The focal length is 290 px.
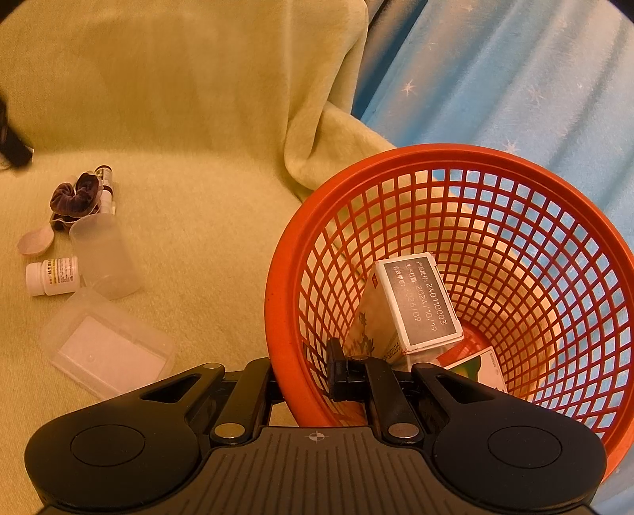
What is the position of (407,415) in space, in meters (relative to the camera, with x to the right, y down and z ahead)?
(0.021, 0.033, 0.061)

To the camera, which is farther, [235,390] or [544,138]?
[544,138]

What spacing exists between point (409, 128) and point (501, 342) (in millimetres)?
427

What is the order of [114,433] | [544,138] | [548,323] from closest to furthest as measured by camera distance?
[114,433], [548,323], [544,138]

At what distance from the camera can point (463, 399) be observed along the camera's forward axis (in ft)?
0.23

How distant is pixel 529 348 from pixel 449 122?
410mm

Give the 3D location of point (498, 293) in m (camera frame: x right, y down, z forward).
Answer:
(0.127, 0.014, 0.181)

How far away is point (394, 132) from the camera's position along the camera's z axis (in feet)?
1.59

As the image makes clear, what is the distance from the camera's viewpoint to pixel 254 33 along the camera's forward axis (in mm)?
287

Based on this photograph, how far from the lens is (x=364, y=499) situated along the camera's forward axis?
3.8 centimetres

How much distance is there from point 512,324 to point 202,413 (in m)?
0.20

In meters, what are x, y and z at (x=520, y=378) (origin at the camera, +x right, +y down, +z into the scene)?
(0.148, 0.077, 0.170)

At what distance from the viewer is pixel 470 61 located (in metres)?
0.37

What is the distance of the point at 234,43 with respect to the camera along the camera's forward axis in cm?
28.5

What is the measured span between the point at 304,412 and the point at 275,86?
419 millimetres

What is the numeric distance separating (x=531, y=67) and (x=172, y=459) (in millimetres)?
511

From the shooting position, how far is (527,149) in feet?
1.01

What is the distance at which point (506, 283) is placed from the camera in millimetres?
174

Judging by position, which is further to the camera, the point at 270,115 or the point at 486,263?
the point at 270,115

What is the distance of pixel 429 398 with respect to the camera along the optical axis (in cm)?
6.9

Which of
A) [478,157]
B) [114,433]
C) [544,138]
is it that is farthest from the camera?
[544,138]

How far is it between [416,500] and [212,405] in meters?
0.06

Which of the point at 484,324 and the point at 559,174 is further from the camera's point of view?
the point at 559,174
